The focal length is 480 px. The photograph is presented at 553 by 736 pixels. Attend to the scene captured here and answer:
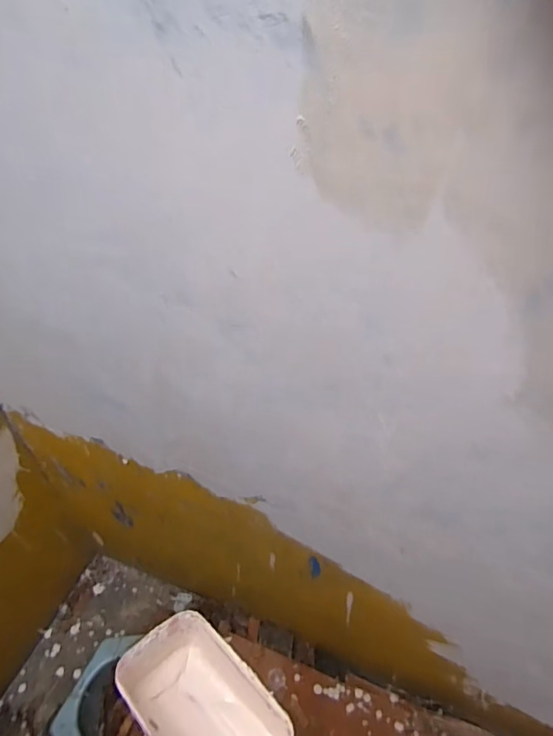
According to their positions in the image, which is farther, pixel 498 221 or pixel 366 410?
pixel 366 410

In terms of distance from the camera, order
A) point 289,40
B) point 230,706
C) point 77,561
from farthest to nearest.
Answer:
1. point 77,561
2. point 230,706
3. point 289,40

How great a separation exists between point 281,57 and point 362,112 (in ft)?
0.239

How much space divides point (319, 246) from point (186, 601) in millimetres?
1334

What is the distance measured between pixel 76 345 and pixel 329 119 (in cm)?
56.4

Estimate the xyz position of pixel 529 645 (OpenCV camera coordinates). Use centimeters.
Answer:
(47.8, 52.4, 86.8)

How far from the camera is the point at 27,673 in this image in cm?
131.0

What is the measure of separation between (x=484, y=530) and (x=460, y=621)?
35.8 cm

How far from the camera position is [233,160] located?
452 millimetres

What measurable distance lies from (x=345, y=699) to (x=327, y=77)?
56.80 inches

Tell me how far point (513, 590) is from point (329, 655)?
2.591 feet

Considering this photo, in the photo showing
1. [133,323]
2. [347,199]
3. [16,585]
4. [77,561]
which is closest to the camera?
[347,199]

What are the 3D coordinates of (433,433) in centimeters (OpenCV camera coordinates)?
(19.1, 8.0, 57.5)

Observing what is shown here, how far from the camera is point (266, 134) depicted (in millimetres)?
420

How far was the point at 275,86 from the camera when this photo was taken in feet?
1.281

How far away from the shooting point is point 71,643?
1.372 metres

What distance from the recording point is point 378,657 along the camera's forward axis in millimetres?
1278

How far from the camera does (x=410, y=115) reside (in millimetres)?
361

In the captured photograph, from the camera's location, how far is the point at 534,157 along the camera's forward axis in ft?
1.147

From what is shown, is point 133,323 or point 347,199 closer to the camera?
point 347,199

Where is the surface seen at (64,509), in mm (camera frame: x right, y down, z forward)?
(-581, 392, 1324)

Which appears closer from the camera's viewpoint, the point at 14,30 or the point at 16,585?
the point at 14,30

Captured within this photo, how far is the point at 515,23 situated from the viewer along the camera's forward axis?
12.20 inches
